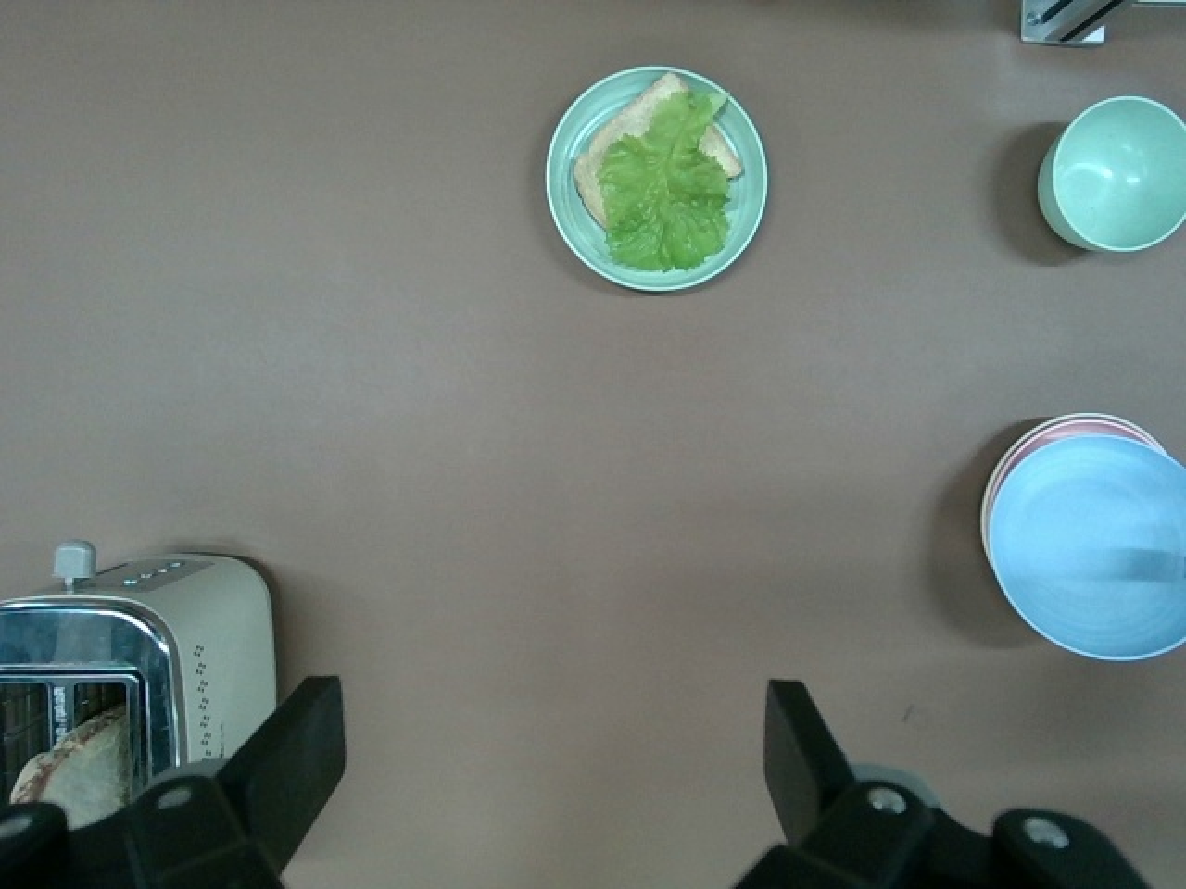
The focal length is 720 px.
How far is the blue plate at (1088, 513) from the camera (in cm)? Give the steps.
Actual size ~ 20.4 cm
Edge pixels: (1087, 436), (1087, 654)
Size in the image = 654 - 436 = 218 px
Distance from the camera = focal length * actual size / size in the image = 720 * 20.4 / 218 = 67.4 cm
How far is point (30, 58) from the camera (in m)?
0.628
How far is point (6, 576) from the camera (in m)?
0.647
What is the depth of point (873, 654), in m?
0.693
